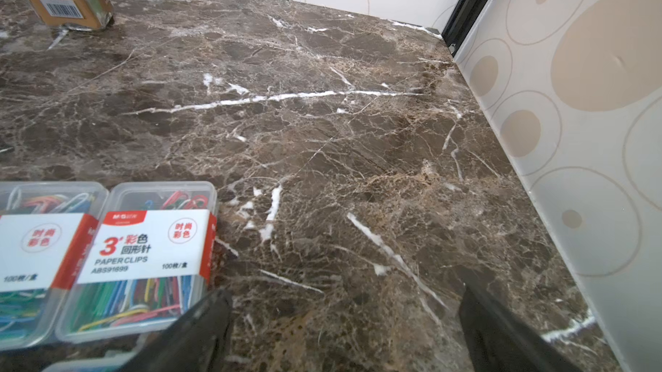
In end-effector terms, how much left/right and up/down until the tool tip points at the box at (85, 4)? 8.9 inches to the left / 4.2 inches up
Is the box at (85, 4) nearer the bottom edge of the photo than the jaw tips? no
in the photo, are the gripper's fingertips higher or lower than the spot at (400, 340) higher
